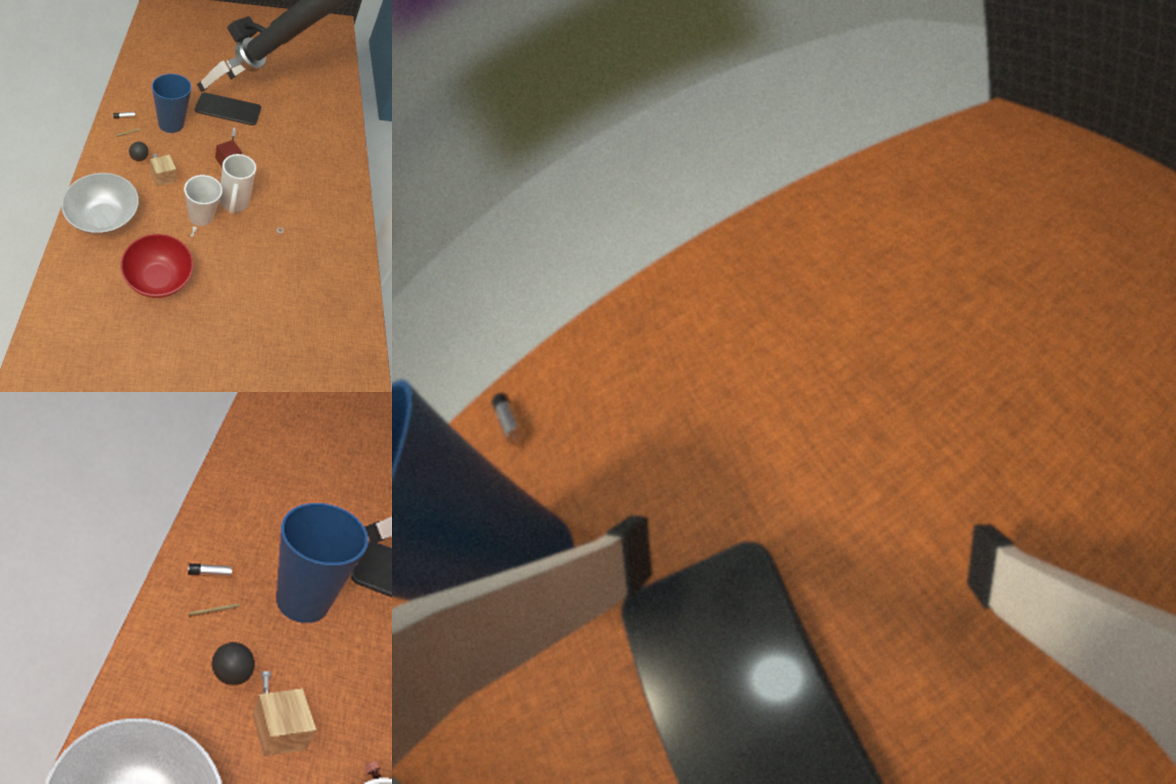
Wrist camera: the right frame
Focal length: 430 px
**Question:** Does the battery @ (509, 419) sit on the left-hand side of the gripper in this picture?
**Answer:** Yep

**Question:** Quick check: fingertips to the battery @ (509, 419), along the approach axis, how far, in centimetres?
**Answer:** 9.9 centimetres

